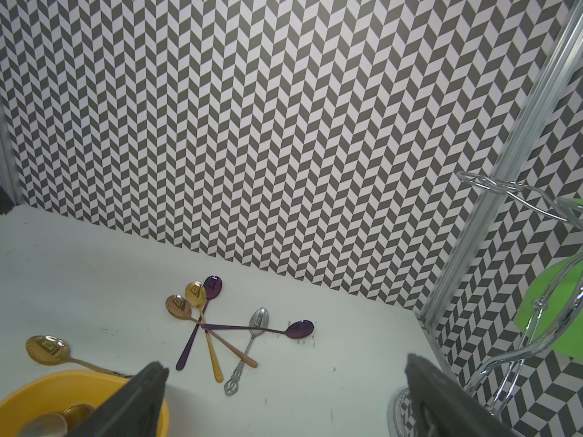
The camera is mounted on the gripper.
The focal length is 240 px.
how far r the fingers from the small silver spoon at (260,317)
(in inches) 16.5 in.
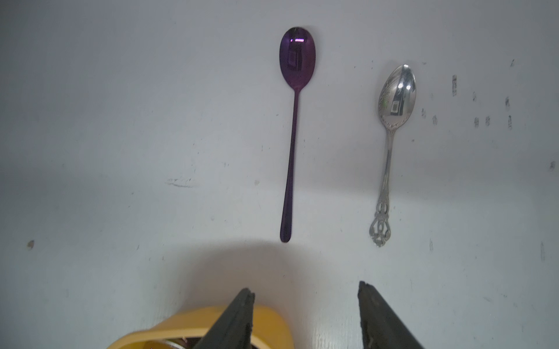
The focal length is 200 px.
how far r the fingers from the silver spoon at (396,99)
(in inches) 8.2 in.
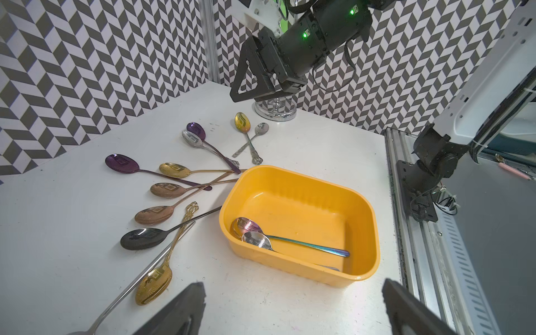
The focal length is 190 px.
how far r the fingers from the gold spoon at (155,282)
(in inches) 9.5 in.
